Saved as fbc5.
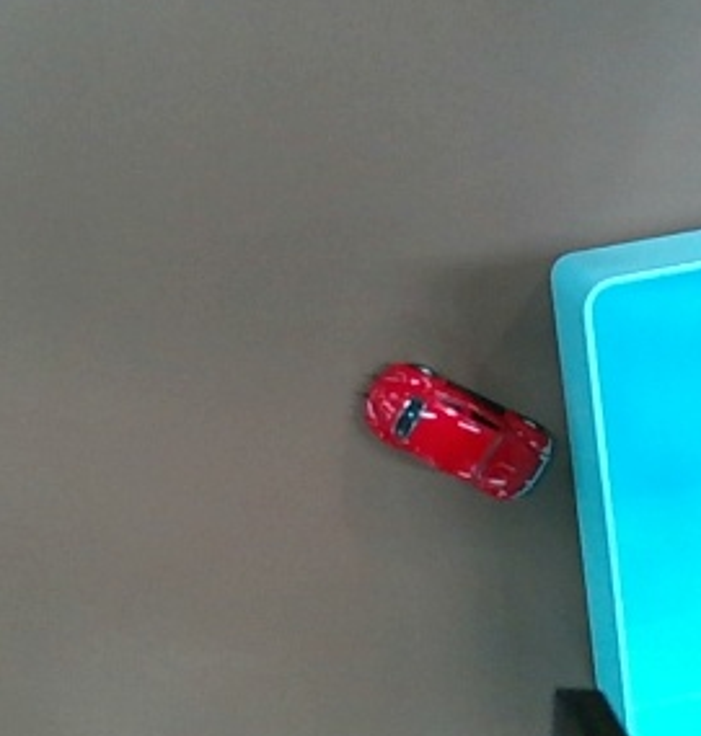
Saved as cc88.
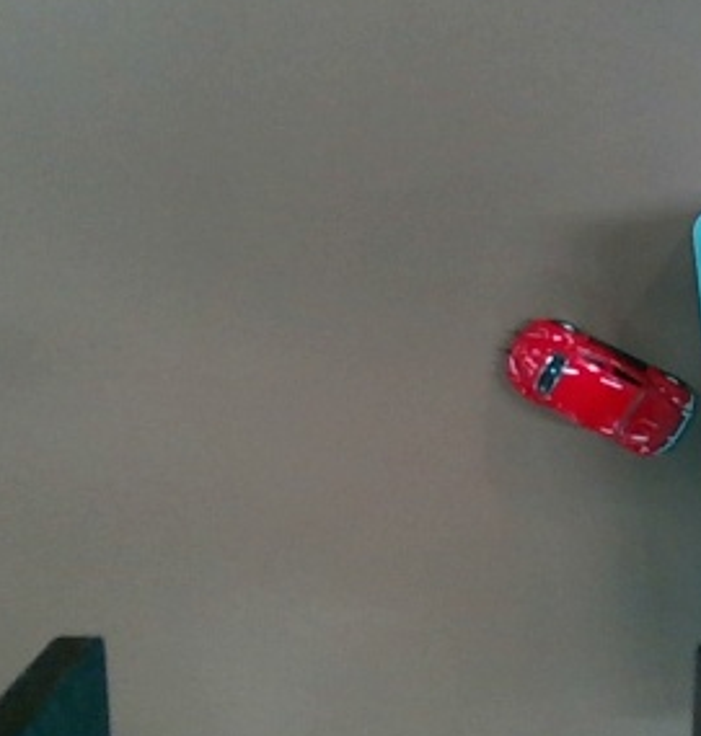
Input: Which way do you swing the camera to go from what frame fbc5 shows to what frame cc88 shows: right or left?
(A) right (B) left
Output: (B)
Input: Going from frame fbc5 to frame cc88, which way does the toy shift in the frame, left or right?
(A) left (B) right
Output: (B)
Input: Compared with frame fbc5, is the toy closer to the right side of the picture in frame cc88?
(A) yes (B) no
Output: (A)
